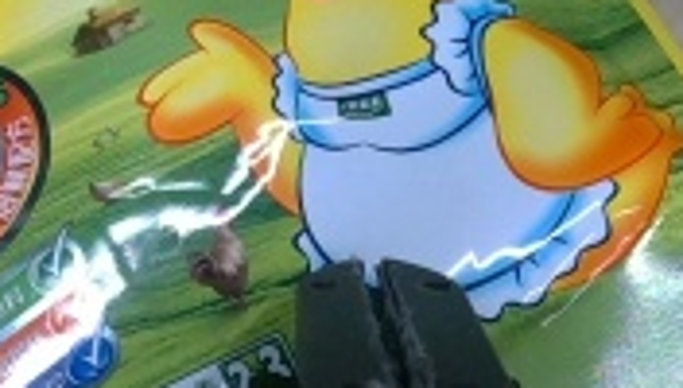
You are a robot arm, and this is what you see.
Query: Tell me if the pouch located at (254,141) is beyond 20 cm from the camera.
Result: no
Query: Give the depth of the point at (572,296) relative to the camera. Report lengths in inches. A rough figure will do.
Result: 4 in
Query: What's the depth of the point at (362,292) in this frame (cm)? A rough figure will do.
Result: 9 cm
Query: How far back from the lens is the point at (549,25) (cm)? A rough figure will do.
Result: 13 cm
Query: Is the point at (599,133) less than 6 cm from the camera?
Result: no
